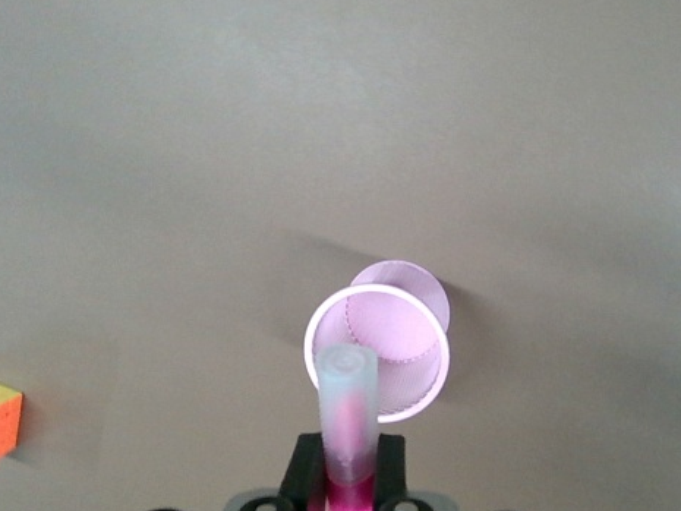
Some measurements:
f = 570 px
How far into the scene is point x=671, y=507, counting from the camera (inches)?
16.1 in
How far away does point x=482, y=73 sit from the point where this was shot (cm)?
38.5 cm
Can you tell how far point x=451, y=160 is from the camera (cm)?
40.1 cm
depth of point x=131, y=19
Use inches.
17.2 in
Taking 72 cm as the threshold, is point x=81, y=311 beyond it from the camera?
no
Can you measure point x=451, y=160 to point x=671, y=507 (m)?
0.315 m
